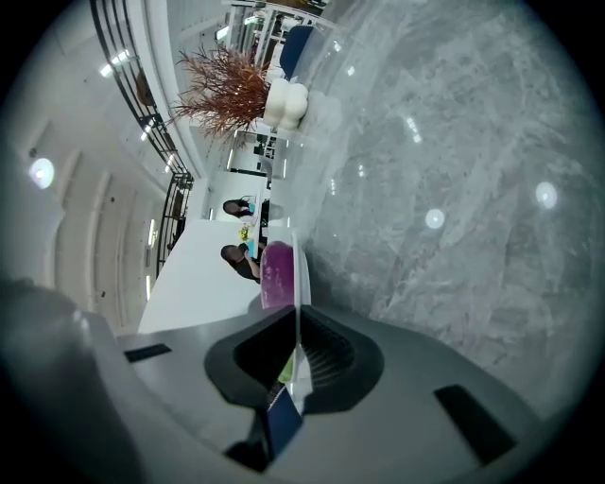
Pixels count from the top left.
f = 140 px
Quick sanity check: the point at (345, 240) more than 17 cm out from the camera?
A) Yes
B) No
B
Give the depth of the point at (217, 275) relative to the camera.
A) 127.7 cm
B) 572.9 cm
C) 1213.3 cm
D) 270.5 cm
D
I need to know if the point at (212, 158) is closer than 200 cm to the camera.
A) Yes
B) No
B
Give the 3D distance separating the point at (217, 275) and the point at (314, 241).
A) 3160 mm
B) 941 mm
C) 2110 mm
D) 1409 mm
A
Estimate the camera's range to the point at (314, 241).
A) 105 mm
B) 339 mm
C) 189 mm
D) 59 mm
C
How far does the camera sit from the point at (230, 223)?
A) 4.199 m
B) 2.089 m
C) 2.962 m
C
